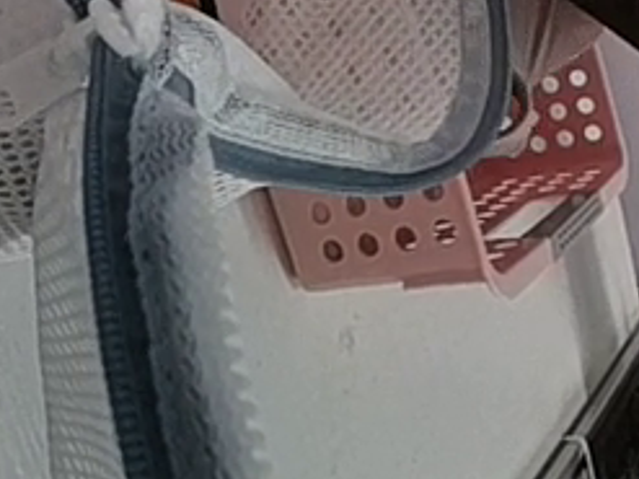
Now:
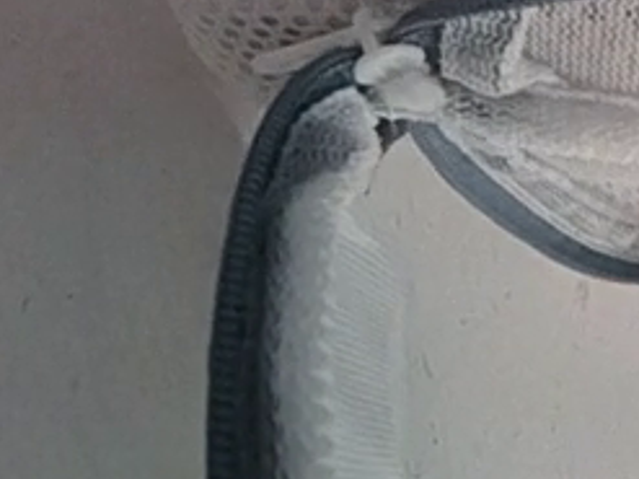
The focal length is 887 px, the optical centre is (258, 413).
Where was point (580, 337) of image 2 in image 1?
[350, 382]
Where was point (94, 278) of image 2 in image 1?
out of view
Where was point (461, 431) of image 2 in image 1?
out of view
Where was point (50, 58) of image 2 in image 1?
out of view
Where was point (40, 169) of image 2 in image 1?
out of view
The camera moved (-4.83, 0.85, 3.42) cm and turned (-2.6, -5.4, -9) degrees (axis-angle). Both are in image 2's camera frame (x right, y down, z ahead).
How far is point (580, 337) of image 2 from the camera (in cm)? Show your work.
Match in image 1: (350, 382)
Lens distortion: too large to triangulate
Depth ≈ 31.9 cm
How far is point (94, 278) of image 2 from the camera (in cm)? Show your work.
Match in image 1: out of view, so can't triangulate
Depth ≈ 17.0 cm
